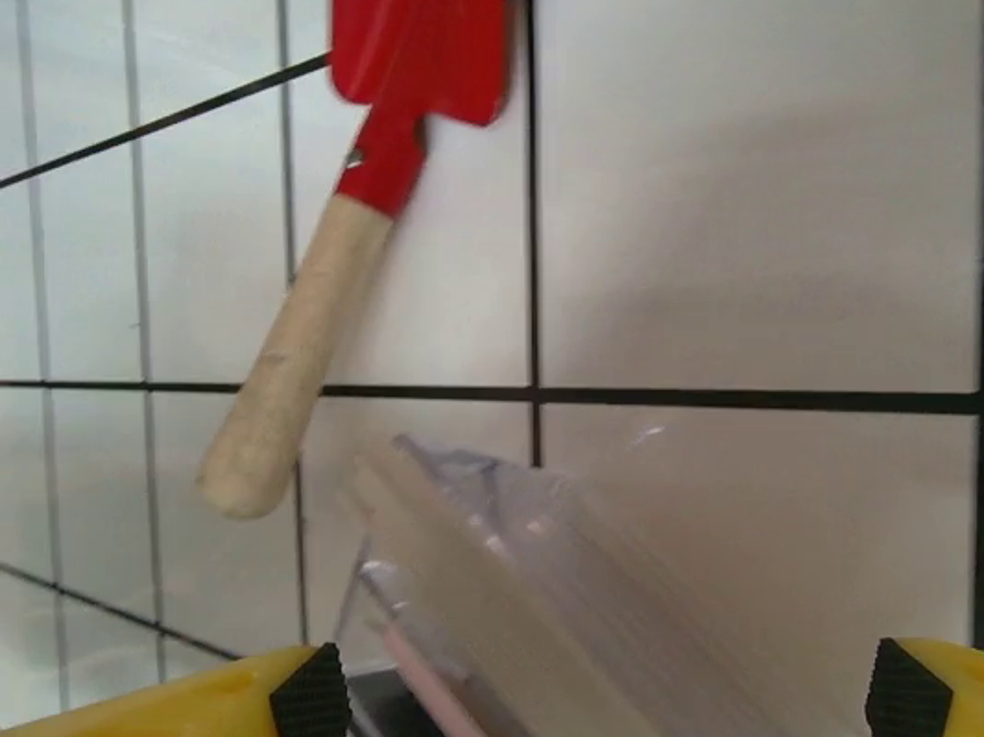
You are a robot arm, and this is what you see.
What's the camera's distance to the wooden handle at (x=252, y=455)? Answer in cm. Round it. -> Maybe 19 cm.
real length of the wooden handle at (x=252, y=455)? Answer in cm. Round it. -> It comes to about 9 cm.
